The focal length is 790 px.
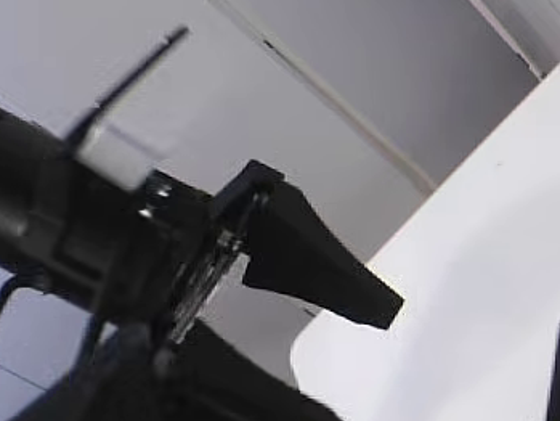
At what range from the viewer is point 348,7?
150.2 cm

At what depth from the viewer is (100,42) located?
4.464 feet

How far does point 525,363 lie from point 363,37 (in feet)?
3.173

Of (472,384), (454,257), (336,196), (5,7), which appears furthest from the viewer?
(336,196)

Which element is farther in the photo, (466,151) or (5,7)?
(466,151)

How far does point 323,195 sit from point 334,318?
2.067 feet

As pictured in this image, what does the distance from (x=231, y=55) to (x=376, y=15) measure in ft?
1.034

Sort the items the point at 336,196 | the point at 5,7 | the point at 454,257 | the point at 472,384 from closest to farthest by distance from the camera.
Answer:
the point at 472,384 → the point at 454,257 → the point at 5,7 → the point at 336,196

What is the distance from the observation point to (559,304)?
695mm

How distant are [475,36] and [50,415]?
1.673 metres

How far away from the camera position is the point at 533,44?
1.589 m

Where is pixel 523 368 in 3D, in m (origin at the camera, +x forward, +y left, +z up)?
(0.680, -0.215, -0.140)

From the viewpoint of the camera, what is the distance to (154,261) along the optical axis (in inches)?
13.15

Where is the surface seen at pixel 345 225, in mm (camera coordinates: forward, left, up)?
(1606, -135, -31)

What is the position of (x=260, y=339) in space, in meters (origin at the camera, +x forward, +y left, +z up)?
(1.775, 0.042, -0.289)

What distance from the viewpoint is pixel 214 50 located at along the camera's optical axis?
1407mm

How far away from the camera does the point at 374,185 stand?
62.62 inches

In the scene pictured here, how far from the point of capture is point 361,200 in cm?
159.6

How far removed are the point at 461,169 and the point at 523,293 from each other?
0.247m

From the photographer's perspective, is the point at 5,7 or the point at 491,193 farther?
the point at 5,7

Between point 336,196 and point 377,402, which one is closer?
point 377,402

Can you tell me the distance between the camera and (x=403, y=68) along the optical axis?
1.579 m

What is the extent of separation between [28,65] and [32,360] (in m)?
0.649
